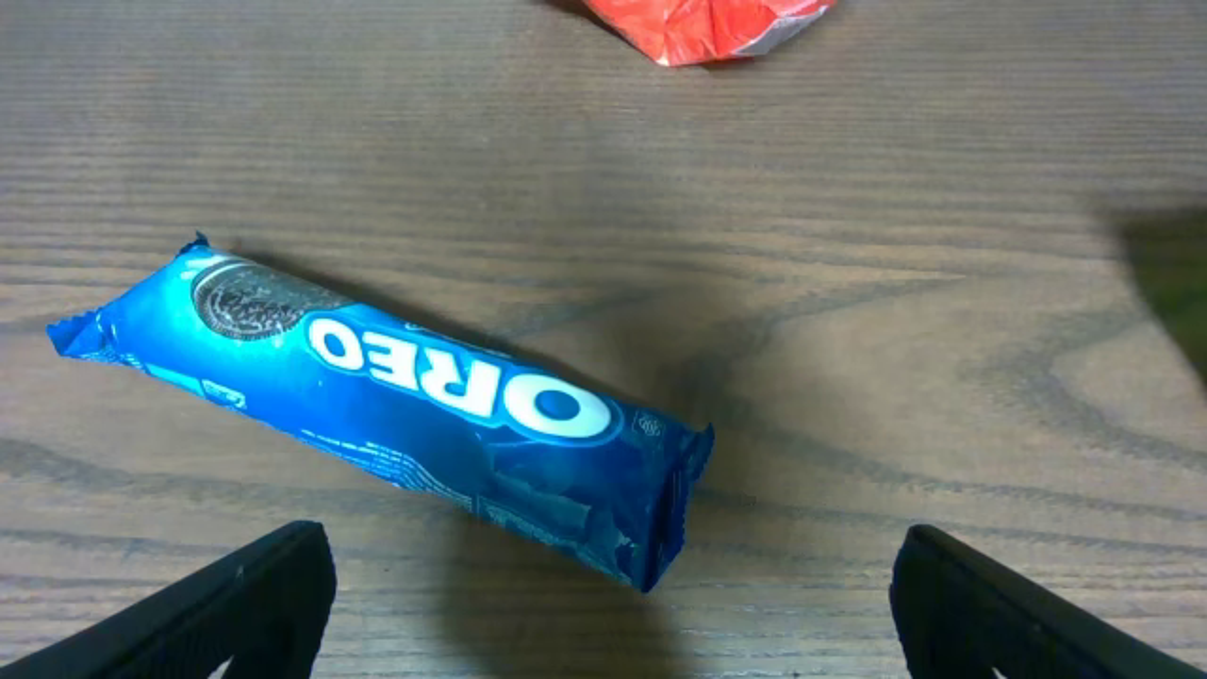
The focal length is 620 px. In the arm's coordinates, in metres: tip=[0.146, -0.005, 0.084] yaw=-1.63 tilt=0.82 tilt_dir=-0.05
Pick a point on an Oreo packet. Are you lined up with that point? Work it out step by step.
Oreo packet: pixel (572, 464)
Going straight down, the gripper lands at: (605, 563)
Offset right in the image ≈ -0.008 m
Offset up in the image ≈ 0.024 m
Image right, in the arm's axes = (cos(yaw), sin(yaw)) = (cos(-1.63), sin(-1.63)) = (-0.059, -0.998)
Image up, in the arm's axes = (-sin(yaw), cos(yaw)) = (0.998, -0.059)
Move = offset right × image right + offset up × image up = -0.008 × (-0.059, -0.998) + 0.024 × (0.998, -0.059) = (0.024, 0.007) m
Target = tip + move = (0.146, -0.005) + (0.024, 0.007) = (0.170, 0.002) m
Length of the move = √(0.024² + 0.007²) = 0.025 m
Lined up (within 0.02 m)? 0.025 ≥ 0.02, so no
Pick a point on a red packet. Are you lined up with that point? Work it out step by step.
Red packet: pixel (689, 31)
Going straight down, the gripper lands at: (605, 563)
Offset right in the image ≈ 0.033 m
Offset up in the image ≈ 0.195 m
Image right, in the arm's axes = (cos(yaw), sin(yaw)) = (cos(-1.63), sin(-1.63)) = (-0.059, -0.998)
Image up, in the arm's axes = (-sin(yaw), cos(yaw)) = (0.998, -0.059)
Move = offset right × image right + offset up × image up = 0.033 × (-0.059, -0.998) + 0.195 × (0.998, -0.059) = (0.193, -0.044) m
Target = tip + move = (0.146, -0.005) + (0.193, -0.044) = (0.339, -0.049) m
Length of the move = √(0.193² + (-0.044)²) = 0.198 m
Lined up (within 0.02 m)? 0.198 ≥ 0.02, so no
